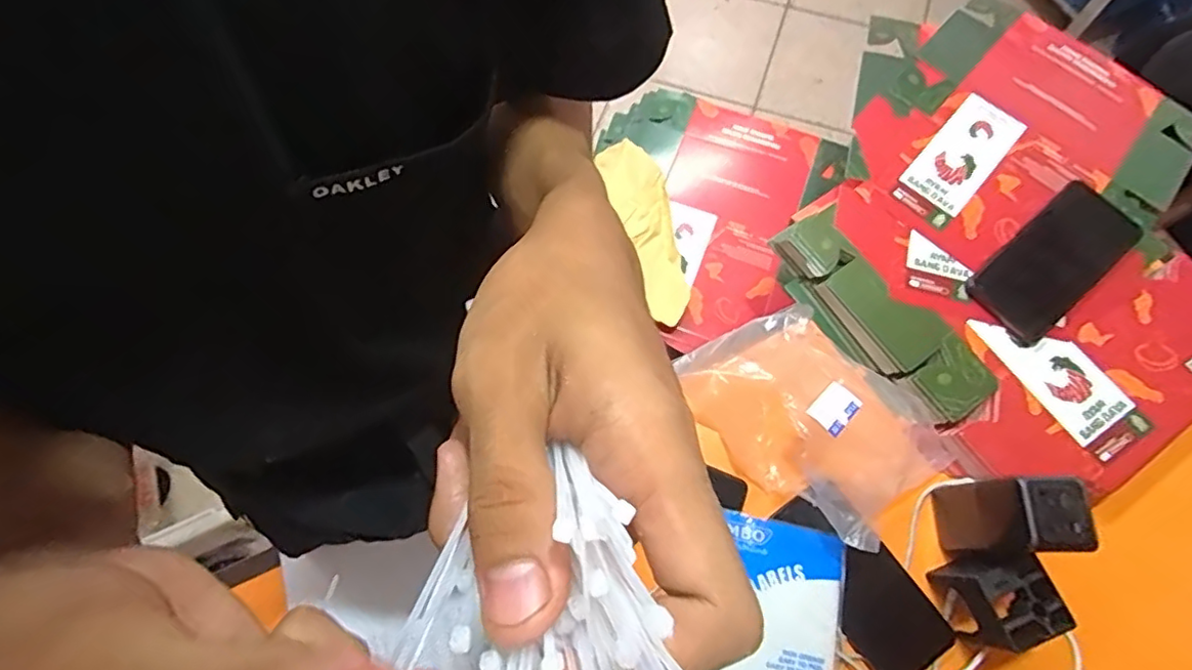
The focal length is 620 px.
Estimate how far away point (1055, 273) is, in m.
0.586
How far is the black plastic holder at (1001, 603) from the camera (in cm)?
49.9
